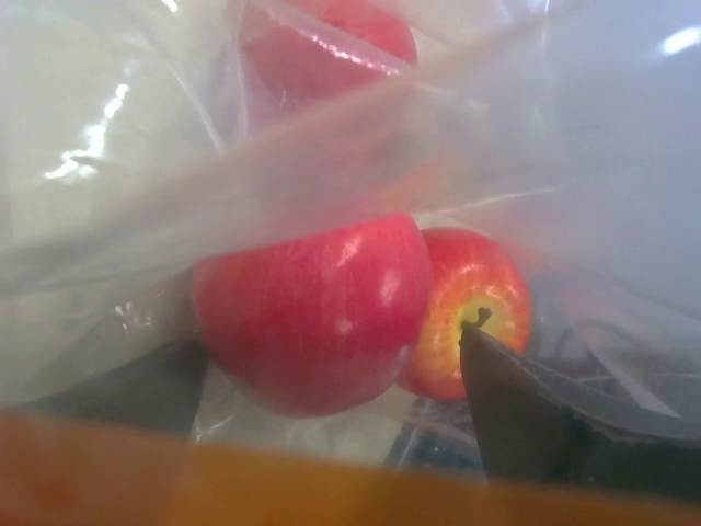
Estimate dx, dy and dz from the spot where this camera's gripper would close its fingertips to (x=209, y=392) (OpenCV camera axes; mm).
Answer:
(-46, 22, 10)

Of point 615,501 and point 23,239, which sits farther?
point 23,239

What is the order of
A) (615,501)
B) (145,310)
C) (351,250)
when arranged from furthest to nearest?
1. (145,310)
2. (351,250)
3. (615,501)

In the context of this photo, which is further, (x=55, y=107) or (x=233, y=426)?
(x=233, y=426)

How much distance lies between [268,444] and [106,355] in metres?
0.078

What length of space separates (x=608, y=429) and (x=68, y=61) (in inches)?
6.60

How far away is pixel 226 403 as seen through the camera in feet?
0.535

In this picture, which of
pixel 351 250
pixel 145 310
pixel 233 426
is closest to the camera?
pixel 351 250

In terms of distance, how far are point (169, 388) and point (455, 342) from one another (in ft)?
0.335

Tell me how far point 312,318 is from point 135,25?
12.1 centimetres

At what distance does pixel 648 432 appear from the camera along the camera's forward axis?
0.061m

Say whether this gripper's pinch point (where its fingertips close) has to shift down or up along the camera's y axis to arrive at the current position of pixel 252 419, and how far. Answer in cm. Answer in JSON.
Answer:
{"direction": "down", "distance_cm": 3.7}

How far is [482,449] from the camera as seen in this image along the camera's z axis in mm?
124

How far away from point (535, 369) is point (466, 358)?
0.038 m

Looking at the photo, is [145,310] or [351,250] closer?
[351,250]

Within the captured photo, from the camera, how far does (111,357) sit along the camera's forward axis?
134 millimetres

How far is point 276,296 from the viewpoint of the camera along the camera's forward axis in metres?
0.112

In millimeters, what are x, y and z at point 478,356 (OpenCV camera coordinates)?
(36, 27, 127)

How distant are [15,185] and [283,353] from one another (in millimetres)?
89

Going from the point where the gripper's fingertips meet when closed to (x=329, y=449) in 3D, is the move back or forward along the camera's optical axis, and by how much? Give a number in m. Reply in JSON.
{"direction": "forward", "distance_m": 0.056}

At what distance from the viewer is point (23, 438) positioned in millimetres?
65

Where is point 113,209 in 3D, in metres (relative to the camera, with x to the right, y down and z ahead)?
(-0.078, -0.018, 0.137)

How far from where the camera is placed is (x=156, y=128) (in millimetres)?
149

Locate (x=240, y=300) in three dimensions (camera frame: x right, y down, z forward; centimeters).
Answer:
(-3.1, 0.9, 11.4)

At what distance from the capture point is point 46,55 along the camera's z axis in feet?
0.410

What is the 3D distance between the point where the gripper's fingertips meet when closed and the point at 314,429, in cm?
7.1

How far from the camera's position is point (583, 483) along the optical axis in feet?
0.232
